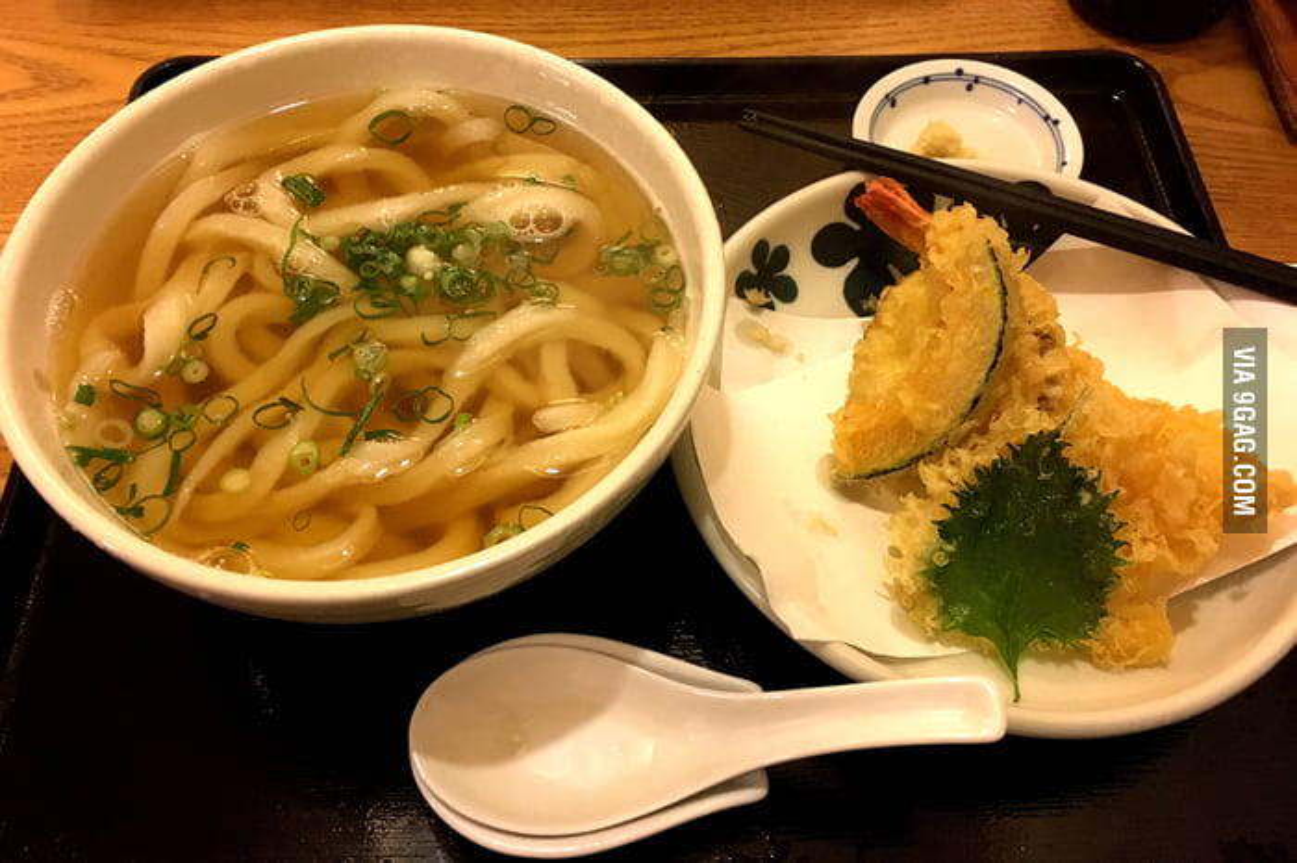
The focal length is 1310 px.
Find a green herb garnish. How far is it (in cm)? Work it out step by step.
Pixel: (1027, 552)
Opposite edges: (1014, 697), (1057, 430)
Apparent size = √((1057 - 1014)² + (697 - 430)²) = 270 px
Physical size ≈ 7.4 cm
Distance = focal length · physical size / apparent size = 1310 · 7.4 / 270 = 35.9 cm
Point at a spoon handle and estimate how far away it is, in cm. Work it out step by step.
Pixel: (862, 719)
Opposite edges: (717, 719), (1003, 708)
Apparent size = √((1003 - 717)² + (719 - 708)²) = 286 px
Physical size ≈ 7.0 cm
Distance = focal length · physical size / apparent size = 1310 · 7.0 / 286 = 32.1 cm
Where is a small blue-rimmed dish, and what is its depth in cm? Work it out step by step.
Pixel: (971, 117)
Opposite edges: (862, 99), (1079, 136)
Apparent size = √((1079 - 862)² + (136 - 99)²) = 220 px
Physical size ≈ 8.3 cm
Distance = focal length · physical size / apparent size = 1310 · 8.3 / 220 = 49.4 cm
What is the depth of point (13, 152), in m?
0.479
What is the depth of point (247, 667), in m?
0.355
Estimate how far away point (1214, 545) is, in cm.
35.7
